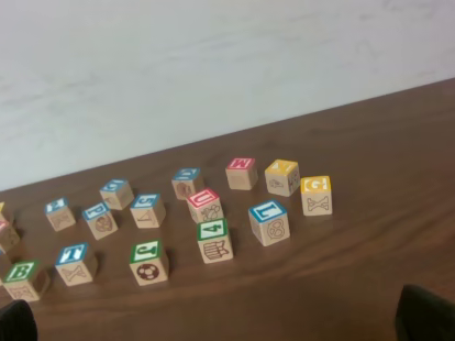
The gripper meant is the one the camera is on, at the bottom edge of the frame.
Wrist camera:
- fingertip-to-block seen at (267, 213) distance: 26 centimetres
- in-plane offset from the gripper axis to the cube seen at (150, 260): left by 5 centimetres, down by 12 centimetres
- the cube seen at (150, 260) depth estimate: 34 centimetres
